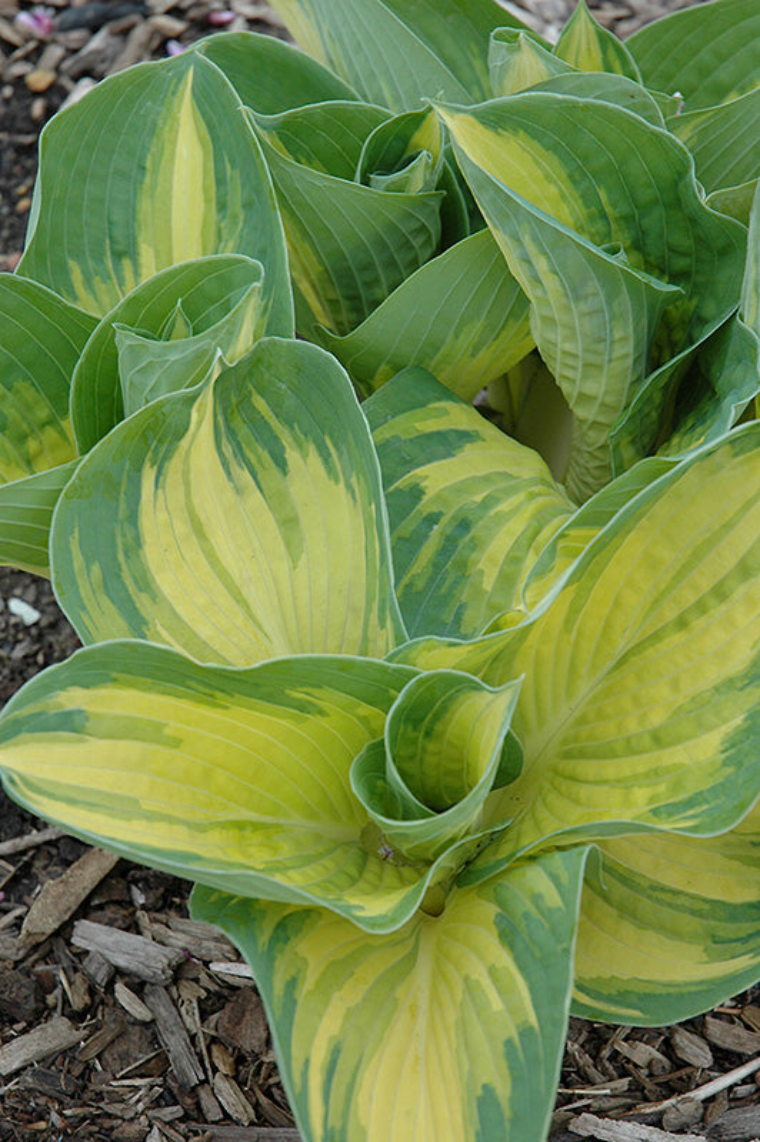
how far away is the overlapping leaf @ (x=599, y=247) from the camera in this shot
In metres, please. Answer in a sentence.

The range from the camera to the overlapping leaf @ (x=599, y=247) is 0.62 m.

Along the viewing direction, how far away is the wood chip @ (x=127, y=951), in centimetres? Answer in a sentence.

The z-distance from the camera to the wood chip @ (x=127, y=951) is 71 cm.

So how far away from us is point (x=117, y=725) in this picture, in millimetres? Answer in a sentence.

From the lens, point (x=117, y=725) is about 547 mm away.

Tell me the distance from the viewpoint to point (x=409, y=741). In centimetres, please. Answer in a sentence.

The distance from the camera to point (x=409, y=741) is 57 cm.

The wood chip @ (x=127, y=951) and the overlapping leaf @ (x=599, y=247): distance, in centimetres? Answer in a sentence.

A string stretched from the wood chip @ (x=127, y=951) to the overlapping leaf @ (x=599, y=247) would measure 33 cm.

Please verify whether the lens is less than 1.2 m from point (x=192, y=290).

Yes.

